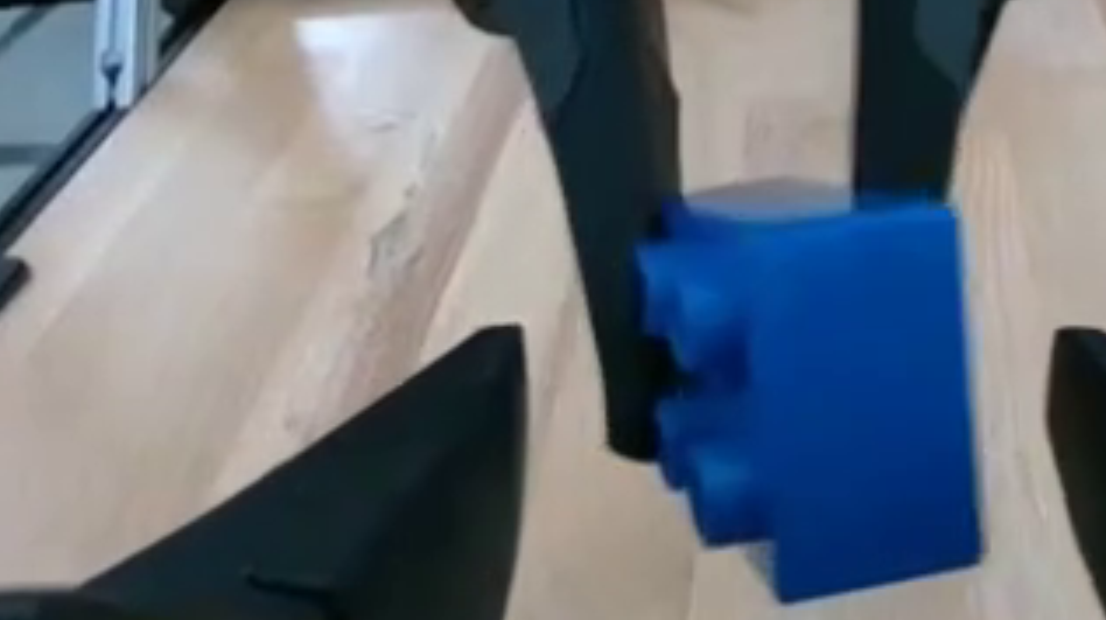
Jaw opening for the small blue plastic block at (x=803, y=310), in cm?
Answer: roughly 2.8 cm
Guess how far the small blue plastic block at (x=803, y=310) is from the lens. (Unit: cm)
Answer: roughly 9.4 cm
